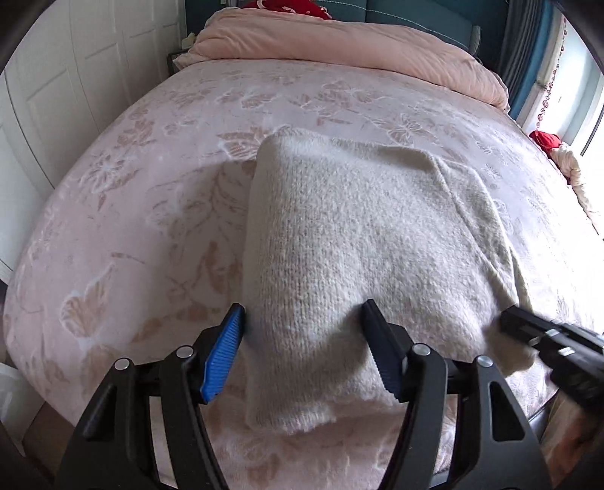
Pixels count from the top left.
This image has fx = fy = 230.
Judging by depth only, is the cream knitted sweater at (362, 234) nearer to the viewer than the surface at (433, 86)? Yes
Of the pink floral bedspread at (125, 210) and the surface at (348, 136), which is a longer way from the camera? Answer in a sentence. Between the pink floral bedspread at (125, 210) and the surface at (348, 136), the one lying at greater depth is the surface at (348, 136).
ok so the surface at (280, 279) and the surface at (226, 147), which one is further away from the camera in this shot
Answer in a sentence. Of the surface at (280, 279) and the surface at (226, 147), the one farther from the camera is the surface at (226, 147).
Need the farther of the surface at (472, 96) and the surface at (263, 172) from the camera. Answer in a sentence. Of the surface at (472, 96) and the surface at (263, 172), the one sitting further away is the surface at (472, 96).
Between the pink floral bedspread at (125, 210) and the cream knitted sweater at (362, 234), what's the distance in millimeters? Answer in a sentence. The distance of the pink floral bedspread at (125, 210) from the cream knitted sweater at (362, 234) is about 243 mm.
